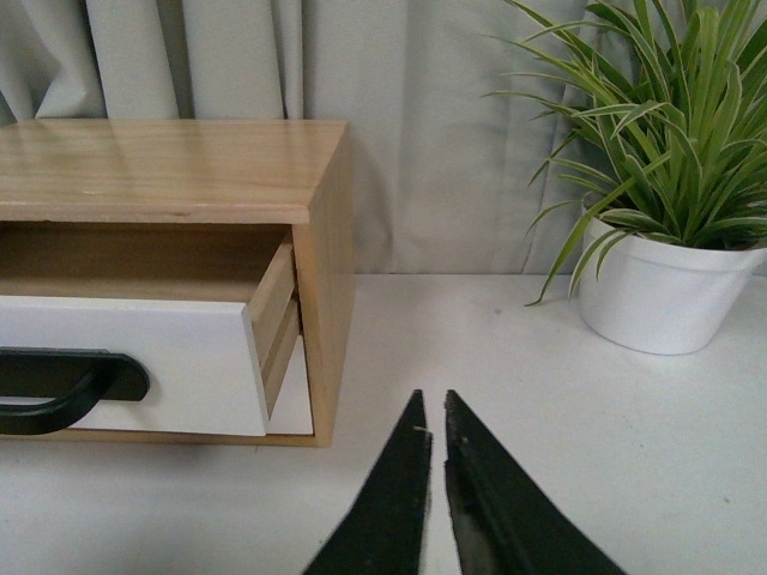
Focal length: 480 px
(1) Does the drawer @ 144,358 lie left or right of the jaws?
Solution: left
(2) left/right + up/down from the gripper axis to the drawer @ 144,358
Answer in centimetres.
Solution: 12.1 left, then 6.9 down
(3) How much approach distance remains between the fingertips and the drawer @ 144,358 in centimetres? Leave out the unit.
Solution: 10.2
